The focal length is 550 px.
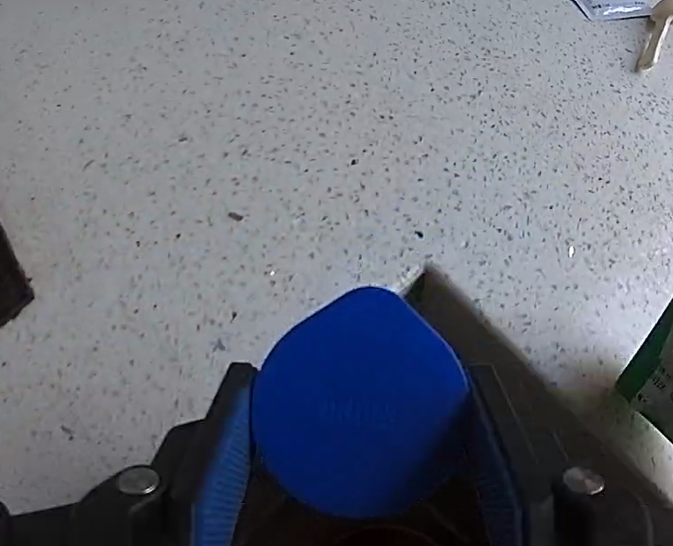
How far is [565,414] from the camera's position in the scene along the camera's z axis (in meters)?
0.191

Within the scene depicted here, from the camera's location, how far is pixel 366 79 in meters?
0.257

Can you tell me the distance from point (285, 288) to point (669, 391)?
14.7 centimetres

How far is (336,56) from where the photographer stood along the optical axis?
264 millimetres

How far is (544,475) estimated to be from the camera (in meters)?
0.070

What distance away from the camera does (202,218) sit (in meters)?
0.225

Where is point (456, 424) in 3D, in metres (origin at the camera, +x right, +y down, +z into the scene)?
(0.022, 0.028, 0.096)

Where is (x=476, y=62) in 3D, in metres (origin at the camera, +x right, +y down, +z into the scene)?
(0.073, -0.109, 0.263)

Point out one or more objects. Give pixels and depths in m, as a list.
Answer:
- blue cap [362, 404]: 0.100 m

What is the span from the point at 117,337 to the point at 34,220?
7.6cm

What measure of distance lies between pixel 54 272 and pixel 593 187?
244mm

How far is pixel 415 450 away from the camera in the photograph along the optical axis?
96 mm

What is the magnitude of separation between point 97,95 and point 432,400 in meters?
0.243

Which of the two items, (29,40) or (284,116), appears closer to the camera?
(284,116)

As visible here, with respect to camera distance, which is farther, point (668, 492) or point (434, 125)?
point (434, 125)

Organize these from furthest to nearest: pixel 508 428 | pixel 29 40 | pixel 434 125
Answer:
pixel 29 40 > pixel 434 125 > pixel 508 428

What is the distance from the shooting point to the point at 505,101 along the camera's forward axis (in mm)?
251

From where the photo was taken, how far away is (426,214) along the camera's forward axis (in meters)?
0.225
